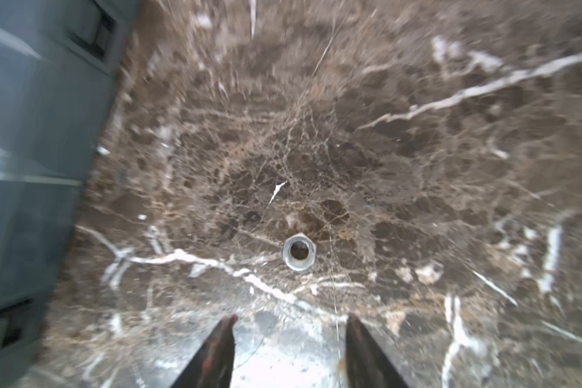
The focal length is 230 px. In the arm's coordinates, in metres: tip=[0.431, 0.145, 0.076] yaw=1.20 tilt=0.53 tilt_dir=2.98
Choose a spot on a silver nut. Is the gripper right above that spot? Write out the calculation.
Silver nut: pixel (300, 247)
Going straight down, the gripper lands at: (301, 283)
Gap right in the image ≈ 0.000 m
Gap up in the image ≈ 0.022 m
Image right, in the arm's axes = (cos(yaw), sin(yaw)) = (cos(1.20), sin(1.20)) = (0.362, 0.932)
Image up, in the arm's axes = (-sin(yaw), cos(yaw)) = (-0.932, 0.362)
Move = gap right × image right + gap up × image up = 0.000 × (0.362, 0.932) + 0.022 × (-0.932, 0.362) = (-0.021, 0.008) m
Target = tip + move = (0.431, 0.145) + (-0.021, 0.008) = (0.410, 0.153) m
Distance to move = √((-0.021)² + 0.008²) = 0.022 m
Lined up (within 0.02 m)? 0.022 ≥ 0.02, so no
